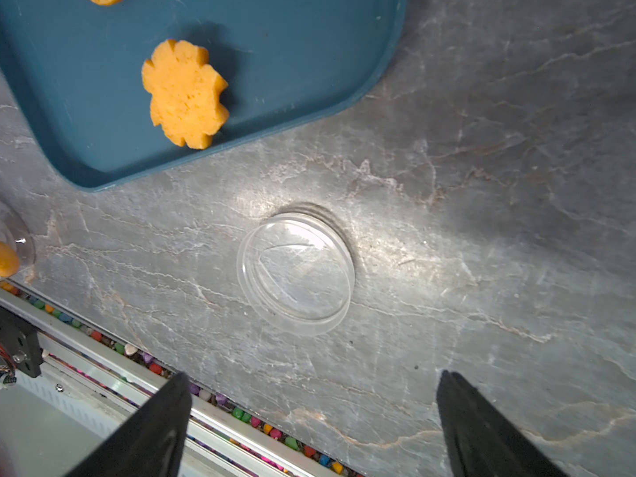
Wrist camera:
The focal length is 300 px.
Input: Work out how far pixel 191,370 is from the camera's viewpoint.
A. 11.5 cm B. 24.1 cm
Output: B. 24.1 cm
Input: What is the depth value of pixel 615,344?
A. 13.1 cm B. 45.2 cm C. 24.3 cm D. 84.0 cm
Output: A. 13.1 cm
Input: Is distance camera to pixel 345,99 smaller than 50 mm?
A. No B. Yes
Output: A. No
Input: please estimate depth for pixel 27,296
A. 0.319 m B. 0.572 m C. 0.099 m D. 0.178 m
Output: A. 0.319 m
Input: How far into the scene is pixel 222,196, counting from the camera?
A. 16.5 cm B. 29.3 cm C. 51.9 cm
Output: A. 16.5 cm
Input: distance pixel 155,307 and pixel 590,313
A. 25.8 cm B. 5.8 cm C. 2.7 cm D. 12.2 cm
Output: A. 25.8 cm
